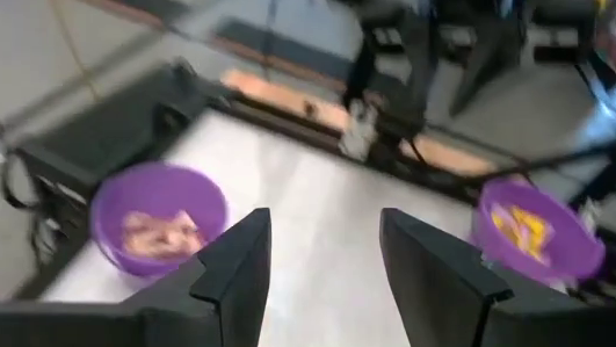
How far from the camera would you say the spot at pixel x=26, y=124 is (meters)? 1.730 m.
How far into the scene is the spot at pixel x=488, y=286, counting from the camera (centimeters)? 6.5 cm.
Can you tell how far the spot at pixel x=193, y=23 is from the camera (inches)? 108.0 in.
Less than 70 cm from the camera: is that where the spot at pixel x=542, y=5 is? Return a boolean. True
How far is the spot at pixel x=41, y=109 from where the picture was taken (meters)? 1.820 m.
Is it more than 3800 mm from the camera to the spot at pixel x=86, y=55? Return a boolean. False
